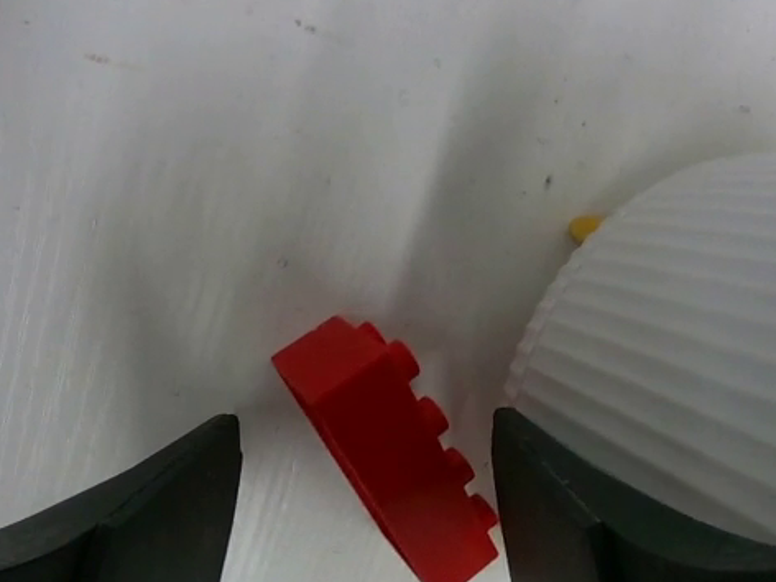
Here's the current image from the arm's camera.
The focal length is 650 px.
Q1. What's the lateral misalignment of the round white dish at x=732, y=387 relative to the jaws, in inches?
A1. right by 2.3in

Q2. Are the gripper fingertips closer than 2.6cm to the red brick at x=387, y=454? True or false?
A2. true

